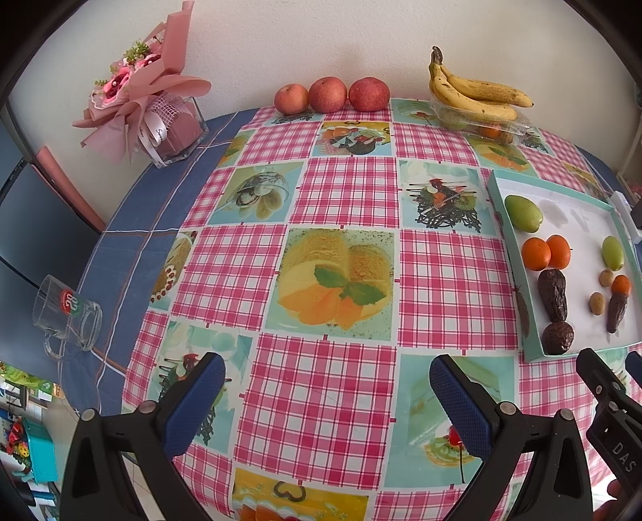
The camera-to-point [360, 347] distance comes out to 0.198 m.
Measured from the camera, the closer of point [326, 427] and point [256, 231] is point [326, 427].
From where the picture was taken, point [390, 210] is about 0.259 m away.
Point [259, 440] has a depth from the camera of 0.170 m.
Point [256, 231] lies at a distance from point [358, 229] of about 0.116 m.
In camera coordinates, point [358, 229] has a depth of 0.252 m.
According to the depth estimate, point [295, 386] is 0.190 m from the camera.
